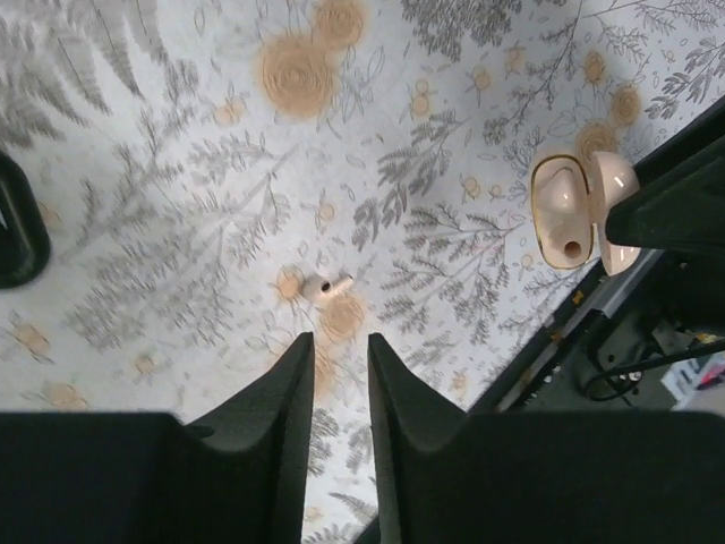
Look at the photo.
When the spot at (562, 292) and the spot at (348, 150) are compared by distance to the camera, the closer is the spot at (348, 150).
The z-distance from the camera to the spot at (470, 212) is 0.322m.
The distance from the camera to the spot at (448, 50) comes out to 0.304m.
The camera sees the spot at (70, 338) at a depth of 0.246m.
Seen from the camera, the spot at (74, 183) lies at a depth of 0.240m.
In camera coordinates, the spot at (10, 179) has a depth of 0.215m.
